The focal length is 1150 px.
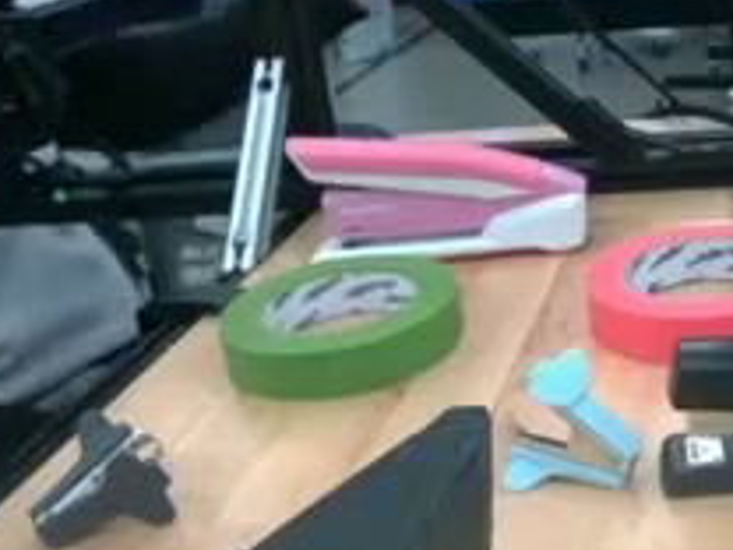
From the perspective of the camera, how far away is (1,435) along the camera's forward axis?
57.8cm

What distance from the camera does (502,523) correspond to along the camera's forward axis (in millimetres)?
426

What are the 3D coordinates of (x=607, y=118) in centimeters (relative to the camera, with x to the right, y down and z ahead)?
(16.2, -10.5, 75.1)

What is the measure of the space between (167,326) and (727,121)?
0.41 meters

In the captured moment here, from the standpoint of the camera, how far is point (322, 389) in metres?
0.55

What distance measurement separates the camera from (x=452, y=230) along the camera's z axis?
27.03 inches

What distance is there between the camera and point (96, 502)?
478 millimetres

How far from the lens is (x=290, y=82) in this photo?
2.647 feet

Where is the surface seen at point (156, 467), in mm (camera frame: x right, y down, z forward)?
(-78, 75, 474)

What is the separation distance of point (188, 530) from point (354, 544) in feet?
1.33

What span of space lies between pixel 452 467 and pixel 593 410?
1.153 feet

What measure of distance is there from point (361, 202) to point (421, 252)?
45 mm

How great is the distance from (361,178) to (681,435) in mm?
305

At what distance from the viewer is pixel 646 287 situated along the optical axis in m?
0.56

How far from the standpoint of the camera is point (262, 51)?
2.622ft

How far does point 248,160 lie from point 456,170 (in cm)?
16.8

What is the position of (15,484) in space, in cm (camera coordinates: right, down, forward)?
(-14.6, 9.0, 53.6)

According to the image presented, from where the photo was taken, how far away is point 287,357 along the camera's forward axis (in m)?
0.55
